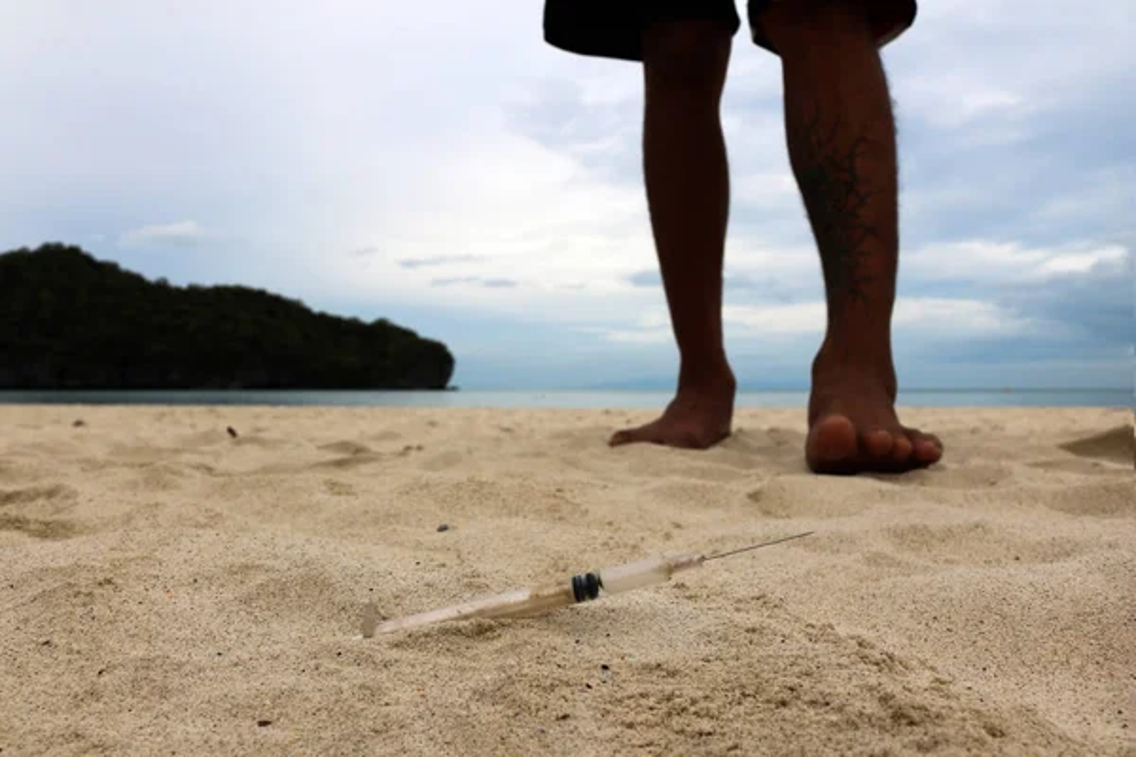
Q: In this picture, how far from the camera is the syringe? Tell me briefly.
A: Relative to the camera, the syringe sits at a depth of 33.1 cm.
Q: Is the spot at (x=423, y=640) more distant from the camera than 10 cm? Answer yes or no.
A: Yes.
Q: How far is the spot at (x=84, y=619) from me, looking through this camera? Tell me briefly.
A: The range from the camera to the spot at (x=84, y=619) is 34.3 cm.
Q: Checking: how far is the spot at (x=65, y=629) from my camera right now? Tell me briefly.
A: The distance between the lens and the spot at (x=65, y=629) is 33.8 cm.
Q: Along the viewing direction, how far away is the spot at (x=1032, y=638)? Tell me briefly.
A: The range from the camera to the spot at (x=1032, y=638) is 33.0 cm.
